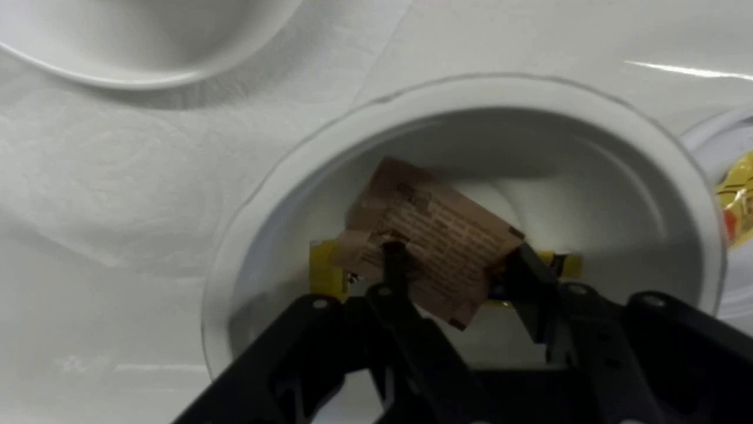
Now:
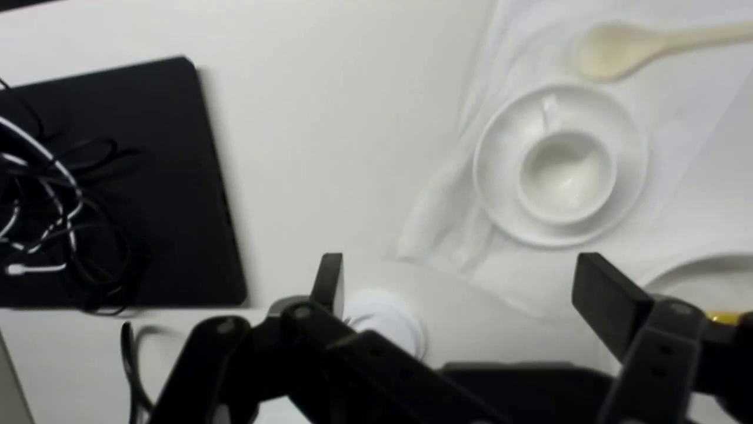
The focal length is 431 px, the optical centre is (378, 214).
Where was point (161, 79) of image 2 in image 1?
out of view
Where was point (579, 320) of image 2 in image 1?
[214, 267]
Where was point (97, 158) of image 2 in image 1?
out of view
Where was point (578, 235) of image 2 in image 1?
[185, 60]
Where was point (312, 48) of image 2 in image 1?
out of view
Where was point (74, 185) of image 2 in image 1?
out of view
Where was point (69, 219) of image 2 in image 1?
out of view
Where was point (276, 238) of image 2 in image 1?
out of view
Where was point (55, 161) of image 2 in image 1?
out of view
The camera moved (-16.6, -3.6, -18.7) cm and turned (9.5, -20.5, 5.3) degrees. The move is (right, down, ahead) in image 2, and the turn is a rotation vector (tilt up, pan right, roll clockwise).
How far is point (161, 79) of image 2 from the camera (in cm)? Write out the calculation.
Same point in image 1: out of view, so can't triangulate
Estimated depth ≈ 38.4 cm
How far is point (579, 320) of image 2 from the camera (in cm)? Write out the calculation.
Same point in image 1: (214, 267)
Lens distortion: small
Corrected for the turn = (214, 267) rotated by (-9.5, 20.5, -5.3) degrees = (381, 344)
Shift in x = 381 - 579 = -198 px
Pixels from centre = 381 - 378 = 3 px
Depth = (focal length × move right - pixels from centre × move ahead) / shift = (431 × (-16.6) - 3 × (-18.7)) / (-198) = (-7154.6 - (-56.1)) / (-198) = -7098.5 / (-198) = 35.9 cm
